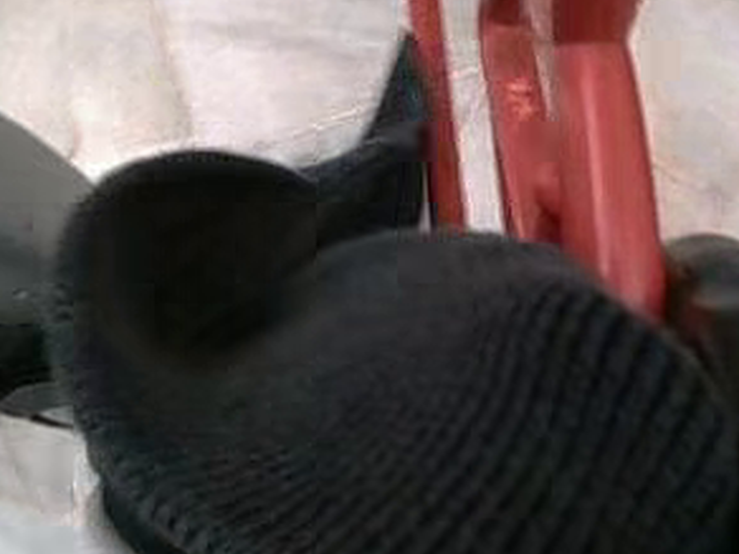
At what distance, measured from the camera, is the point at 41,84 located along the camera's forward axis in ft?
3.024

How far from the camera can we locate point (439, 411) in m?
0.060

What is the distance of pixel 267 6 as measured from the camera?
930 millimetres

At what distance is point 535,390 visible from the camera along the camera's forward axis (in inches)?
2.33

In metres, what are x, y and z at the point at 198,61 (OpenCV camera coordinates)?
(-0.147, -0.188, 0.916)

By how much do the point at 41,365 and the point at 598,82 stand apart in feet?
1.305

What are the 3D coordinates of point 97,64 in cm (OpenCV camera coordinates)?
(-23.5, -18.5, 92.3)

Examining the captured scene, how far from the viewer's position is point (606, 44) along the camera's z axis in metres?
0.078

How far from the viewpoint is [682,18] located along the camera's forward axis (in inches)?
35.37

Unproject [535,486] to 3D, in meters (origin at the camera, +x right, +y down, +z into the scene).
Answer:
(0.009, 0.012, 0.056)

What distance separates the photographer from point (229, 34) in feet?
3.030

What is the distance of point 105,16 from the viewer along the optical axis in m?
0.939

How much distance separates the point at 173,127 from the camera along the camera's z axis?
89.7 cm
